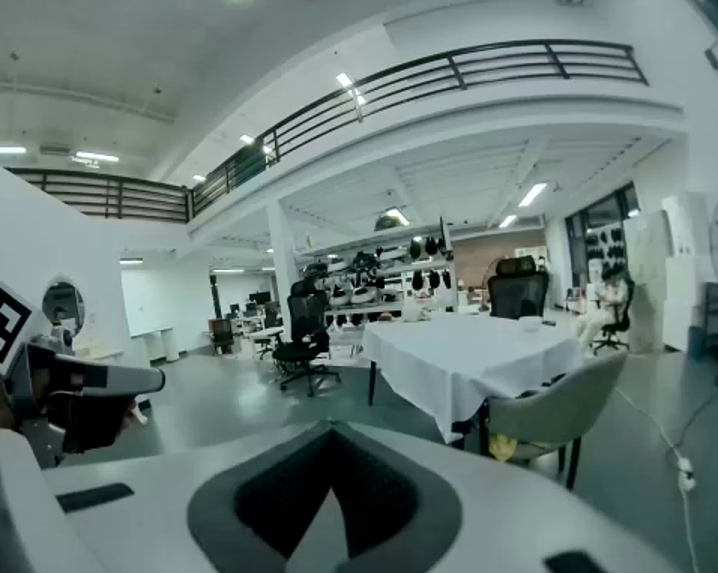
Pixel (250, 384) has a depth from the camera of 7.7 feet.
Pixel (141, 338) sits 10.5 feet from the camera.
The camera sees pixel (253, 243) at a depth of 15.5 feet.
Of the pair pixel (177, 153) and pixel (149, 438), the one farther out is pixel (177, 153).
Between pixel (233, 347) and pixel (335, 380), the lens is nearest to pixel (335, 380).
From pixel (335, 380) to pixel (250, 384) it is 3.5 feet.
